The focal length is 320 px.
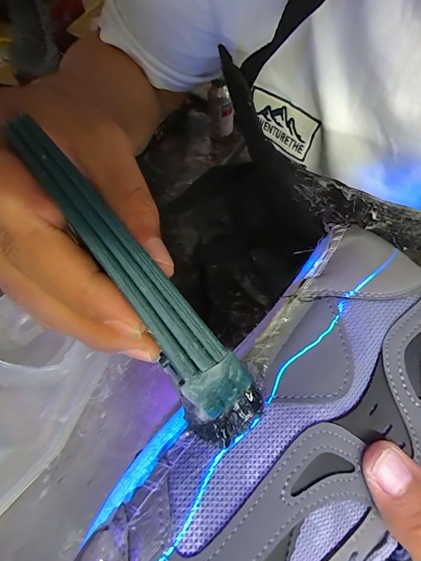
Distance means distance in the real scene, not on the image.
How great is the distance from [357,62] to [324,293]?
148mm

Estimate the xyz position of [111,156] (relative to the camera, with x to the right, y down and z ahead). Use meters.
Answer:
(-0.041, -0.051, 0.129)

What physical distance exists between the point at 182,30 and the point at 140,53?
0.048 metres

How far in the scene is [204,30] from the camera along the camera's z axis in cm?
25.0

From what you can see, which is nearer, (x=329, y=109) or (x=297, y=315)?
(x=297, y=315)

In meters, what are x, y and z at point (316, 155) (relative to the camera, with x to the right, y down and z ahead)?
(0.083, -0.098, 0.246)

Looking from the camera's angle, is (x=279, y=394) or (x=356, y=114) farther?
(x=356, y=114)

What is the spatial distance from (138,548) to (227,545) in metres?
0.031

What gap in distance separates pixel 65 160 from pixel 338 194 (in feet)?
0.481

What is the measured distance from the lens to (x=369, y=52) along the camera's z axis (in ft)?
0.591

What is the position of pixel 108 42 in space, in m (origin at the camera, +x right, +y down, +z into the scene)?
(-0.092, -0.214, 0.282)

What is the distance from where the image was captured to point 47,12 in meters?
0.902

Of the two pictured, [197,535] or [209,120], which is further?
[209,120]

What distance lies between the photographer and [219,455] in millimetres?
124

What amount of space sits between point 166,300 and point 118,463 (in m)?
0.244

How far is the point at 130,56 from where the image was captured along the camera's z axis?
0.288 meters

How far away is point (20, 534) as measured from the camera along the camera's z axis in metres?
0.267

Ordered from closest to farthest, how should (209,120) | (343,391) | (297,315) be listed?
(343,391) → (297,315) → (209,120)

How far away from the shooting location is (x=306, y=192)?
20.4cm

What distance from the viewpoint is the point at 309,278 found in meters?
0.156

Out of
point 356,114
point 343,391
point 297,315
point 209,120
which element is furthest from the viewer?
point 209,120

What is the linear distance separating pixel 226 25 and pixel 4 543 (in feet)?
1.463

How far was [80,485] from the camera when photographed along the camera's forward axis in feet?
0.918
